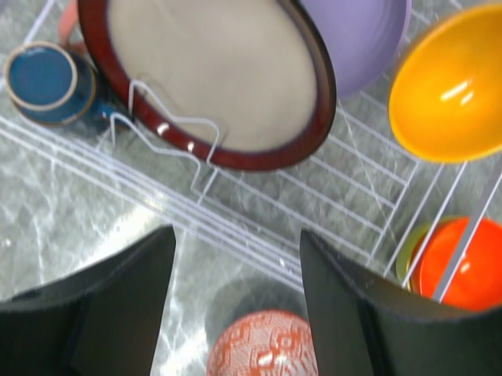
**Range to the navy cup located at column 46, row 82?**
24.6 centimetres

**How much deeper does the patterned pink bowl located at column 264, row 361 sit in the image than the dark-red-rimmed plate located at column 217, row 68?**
10.1 centimetres

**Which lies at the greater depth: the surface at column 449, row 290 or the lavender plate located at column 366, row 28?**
the surface at column 449, row 290

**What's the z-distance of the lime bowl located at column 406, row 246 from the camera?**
35.1 centimetres

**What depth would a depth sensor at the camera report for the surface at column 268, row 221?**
37.7 centimetres

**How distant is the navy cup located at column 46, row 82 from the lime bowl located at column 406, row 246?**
35.3 centimetres

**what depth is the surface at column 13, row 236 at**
34.0 centimetres

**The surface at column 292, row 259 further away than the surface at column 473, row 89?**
yes

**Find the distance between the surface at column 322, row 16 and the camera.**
26.8 centimetres

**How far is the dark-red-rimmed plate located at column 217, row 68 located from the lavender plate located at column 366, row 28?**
11.5 centimetres

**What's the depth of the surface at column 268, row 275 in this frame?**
37.7 centimetres

